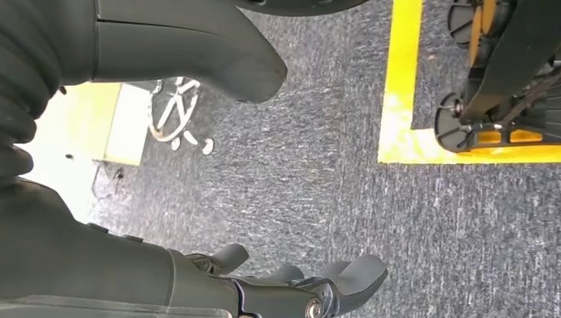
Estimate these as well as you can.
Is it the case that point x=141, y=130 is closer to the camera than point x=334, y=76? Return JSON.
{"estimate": false}
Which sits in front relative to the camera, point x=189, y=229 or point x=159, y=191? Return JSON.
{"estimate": "point x=189, y=229"}
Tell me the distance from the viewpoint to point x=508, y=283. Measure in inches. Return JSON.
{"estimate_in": 20.1}
